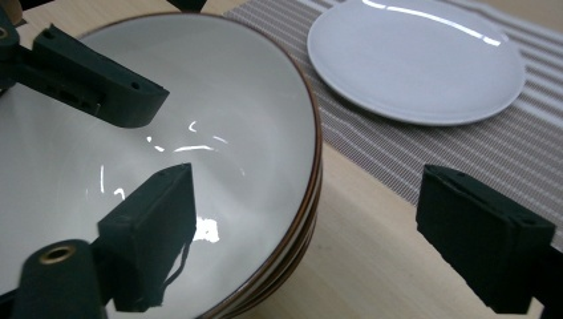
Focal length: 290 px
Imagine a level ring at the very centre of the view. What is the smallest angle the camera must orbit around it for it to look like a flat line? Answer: 56 degrees
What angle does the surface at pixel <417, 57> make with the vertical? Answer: 88 degrees
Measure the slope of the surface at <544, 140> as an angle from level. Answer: 1 degree
